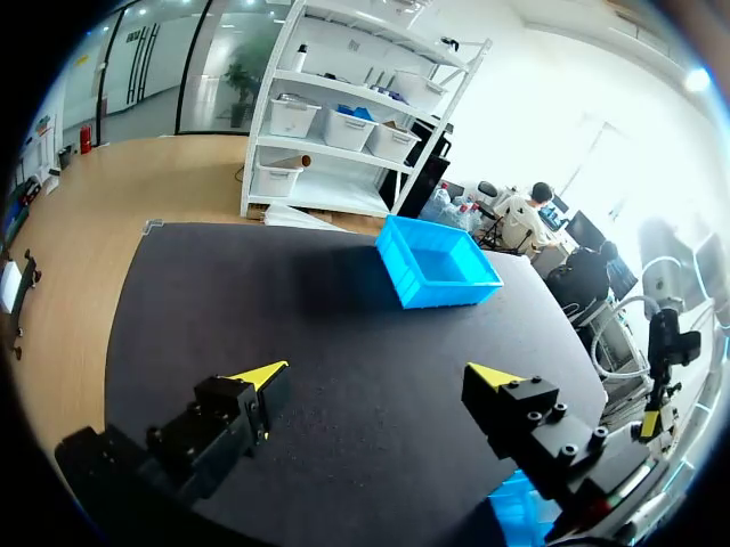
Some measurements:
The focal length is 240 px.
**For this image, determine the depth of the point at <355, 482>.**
Estimated at 18.8 centimeters.

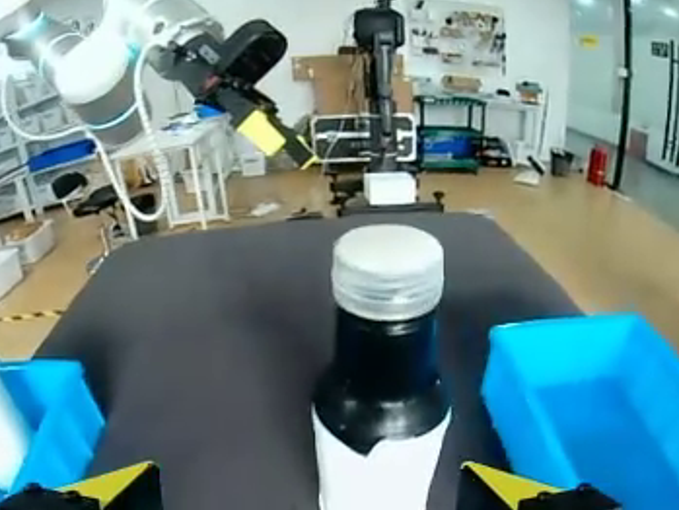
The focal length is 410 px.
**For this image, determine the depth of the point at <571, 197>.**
Estimated at 332.8 centimeters.

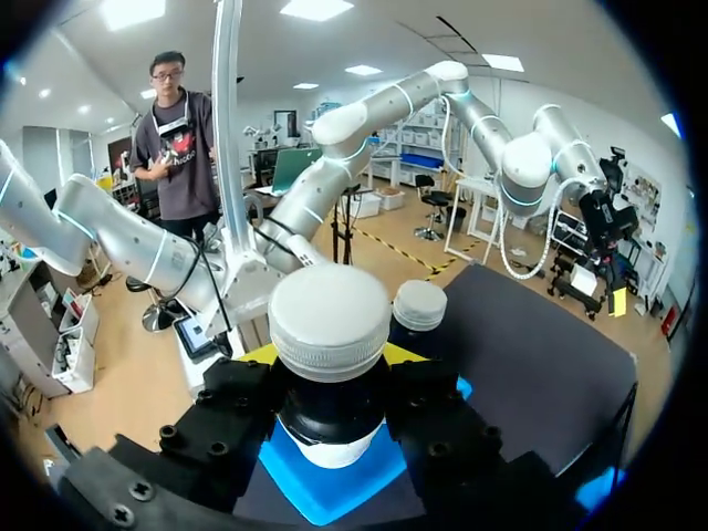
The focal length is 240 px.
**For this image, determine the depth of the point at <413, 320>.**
Estimated at 15.7 centimeters.

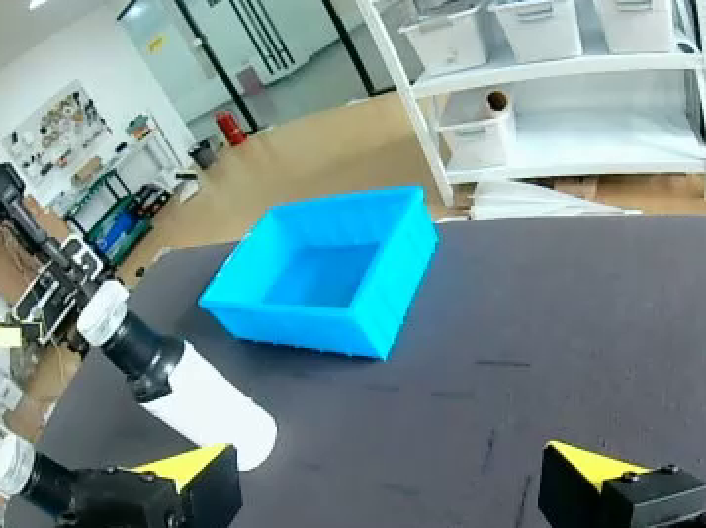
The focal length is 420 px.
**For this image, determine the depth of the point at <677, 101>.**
Estimated at 130.6 centimeters.

